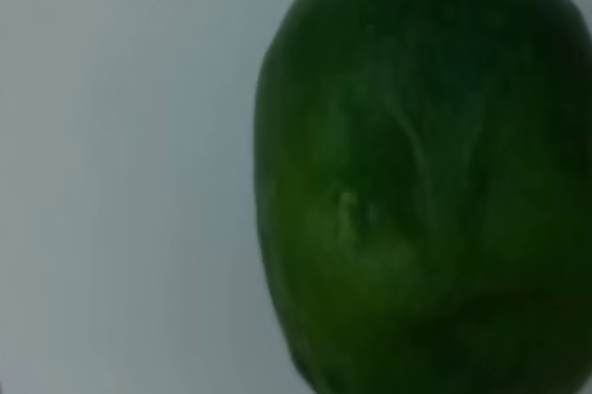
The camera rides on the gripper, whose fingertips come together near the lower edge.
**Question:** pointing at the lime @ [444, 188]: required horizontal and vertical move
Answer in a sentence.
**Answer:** The sideways and vertical offset from the gripper's axis to the lime @ [444, 188] is 0.006 m right and 0.009 m up.

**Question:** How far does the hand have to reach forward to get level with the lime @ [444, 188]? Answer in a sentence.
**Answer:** Ignoring sideways offset, the lime @ [444, 188] is ahead of the fingertips along the approach axis by 0.032 m.

